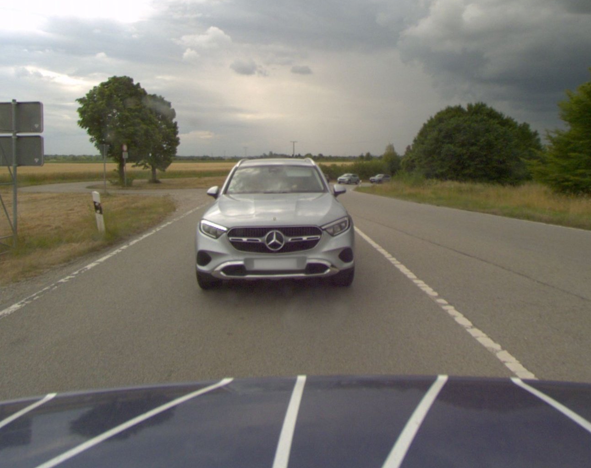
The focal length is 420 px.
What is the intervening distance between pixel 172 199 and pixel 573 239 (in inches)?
671

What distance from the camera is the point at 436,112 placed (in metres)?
45.0

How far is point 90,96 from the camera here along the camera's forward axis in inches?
1145

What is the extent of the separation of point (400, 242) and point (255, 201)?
384 centimetres

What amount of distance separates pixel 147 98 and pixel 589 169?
29.3 m

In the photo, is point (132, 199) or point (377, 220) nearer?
point (377, 220)

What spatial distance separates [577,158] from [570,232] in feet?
30.5

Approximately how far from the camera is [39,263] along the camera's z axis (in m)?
7.48

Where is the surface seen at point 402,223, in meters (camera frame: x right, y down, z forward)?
(3.07, -0.33, 11.95)

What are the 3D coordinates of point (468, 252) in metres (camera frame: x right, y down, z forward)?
(3.28, 0.31, 7.99)

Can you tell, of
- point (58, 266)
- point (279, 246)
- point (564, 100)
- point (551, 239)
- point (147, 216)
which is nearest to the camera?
point (279, 246)

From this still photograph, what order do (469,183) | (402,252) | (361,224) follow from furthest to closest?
(469,183) → (361,224) → (402,252)

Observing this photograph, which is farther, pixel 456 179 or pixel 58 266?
pixel 456 179

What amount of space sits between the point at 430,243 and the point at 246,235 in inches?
214

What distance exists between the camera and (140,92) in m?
31.1

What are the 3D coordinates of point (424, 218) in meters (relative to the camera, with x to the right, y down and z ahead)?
(4.15, -0.54, 13.34)

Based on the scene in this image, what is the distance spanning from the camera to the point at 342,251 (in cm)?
487

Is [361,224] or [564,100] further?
[564,100]

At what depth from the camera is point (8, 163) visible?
25.9 feet

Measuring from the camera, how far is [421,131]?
148 ft

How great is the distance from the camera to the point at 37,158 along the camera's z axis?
7.85 m

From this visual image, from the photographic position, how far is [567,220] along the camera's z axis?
11671 millimetres

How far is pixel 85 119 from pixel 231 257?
96.6 feet
